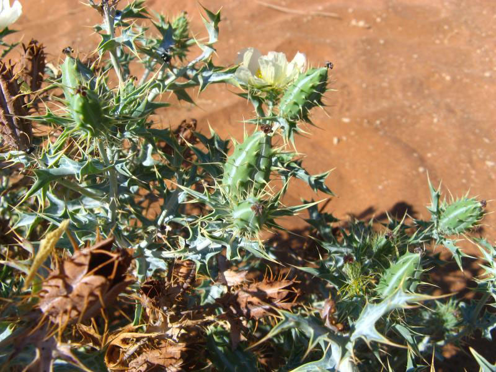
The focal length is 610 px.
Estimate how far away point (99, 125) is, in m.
0.348
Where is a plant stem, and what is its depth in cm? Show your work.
Location: (111, 183)
Edge pixels: (102, 141), (115, 221)
Apparent span = √((115 - 102)² + (221 - 141)²) = 81 px
Real span ≈ 5.4 cm
Distance from the camera = focal length · real span / apparent span = 610 · 5.4 / 81 = 40.7 cm
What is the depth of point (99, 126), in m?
0.349
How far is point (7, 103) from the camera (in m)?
0.380
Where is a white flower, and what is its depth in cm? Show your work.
Location: (268, 68)
Edge pixels: (237, 68), (304, 68)
Apparent span = 304 - 237 = 67 px
Real span ≈ 4.7 cm
Distance from the camera = focal length · real span / apparent span = 610 · 4.7 / 67 = 42.8 cm
